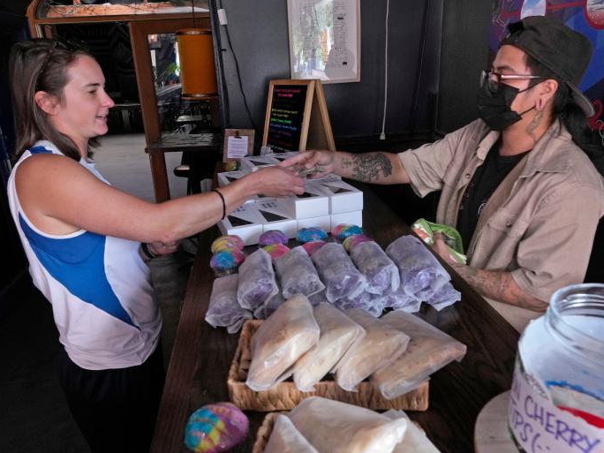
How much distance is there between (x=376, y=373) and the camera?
2.91 feet

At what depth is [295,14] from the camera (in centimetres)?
346

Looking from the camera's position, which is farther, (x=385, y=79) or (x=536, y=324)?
(x=385, y=79)

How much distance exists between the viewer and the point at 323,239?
167 cm

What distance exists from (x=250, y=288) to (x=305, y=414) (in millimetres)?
504

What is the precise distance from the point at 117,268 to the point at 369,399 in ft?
3.09

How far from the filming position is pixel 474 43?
3194 mm

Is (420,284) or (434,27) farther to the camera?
(434,27)

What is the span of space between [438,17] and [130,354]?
10.6 ft

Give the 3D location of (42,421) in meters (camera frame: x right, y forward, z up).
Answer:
(-1.44, 2.74, -1.09)

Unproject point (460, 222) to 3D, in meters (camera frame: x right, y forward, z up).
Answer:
(0.69, 2.04, 0.01)

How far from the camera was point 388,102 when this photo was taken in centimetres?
375

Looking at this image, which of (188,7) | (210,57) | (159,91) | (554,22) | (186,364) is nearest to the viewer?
(186,364)

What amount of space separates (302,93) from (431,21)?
4.07ft

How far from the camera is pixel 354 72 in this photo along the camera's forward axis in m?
3.61

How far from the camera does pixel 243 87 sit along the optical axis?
11.9 ft

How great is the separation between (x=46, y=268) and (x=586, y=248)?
166 cm

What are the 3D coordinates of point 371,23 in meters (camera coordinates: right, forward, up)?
(0.52, 3.53, 1.50)

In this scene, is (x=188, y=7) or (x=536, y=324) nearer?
(x=536, y=324)

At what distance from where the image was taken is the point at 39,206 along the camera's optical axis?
4.46ft

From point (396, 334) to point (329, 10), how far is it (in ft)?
10.1

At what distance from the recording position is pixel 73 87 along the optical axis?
151cm

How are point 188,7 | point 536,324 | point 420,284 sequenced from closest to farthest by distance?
point 536,324
point 420,284
point 188,7
